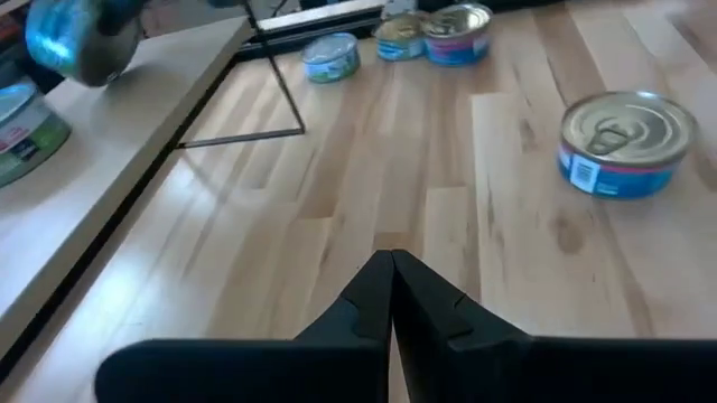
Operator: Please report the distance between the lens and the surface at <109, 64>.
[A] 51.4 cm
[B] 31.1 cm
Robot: B
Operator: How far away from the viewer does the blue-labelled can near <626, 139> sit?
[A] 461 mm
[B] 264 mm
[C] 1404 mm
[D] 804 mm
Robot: B
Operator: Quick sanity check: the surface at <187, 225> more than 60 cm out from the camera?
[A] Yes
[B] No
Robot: B
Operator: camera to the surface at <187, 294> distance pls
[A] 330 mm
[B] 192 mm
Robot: A
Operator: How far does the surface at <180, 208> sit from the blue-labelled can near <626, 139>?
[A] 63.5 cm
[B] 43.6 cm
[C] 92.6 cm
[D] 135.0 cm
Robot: B
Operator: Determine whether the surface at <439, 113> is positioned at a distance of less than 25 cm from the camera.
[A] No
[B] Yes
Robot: A
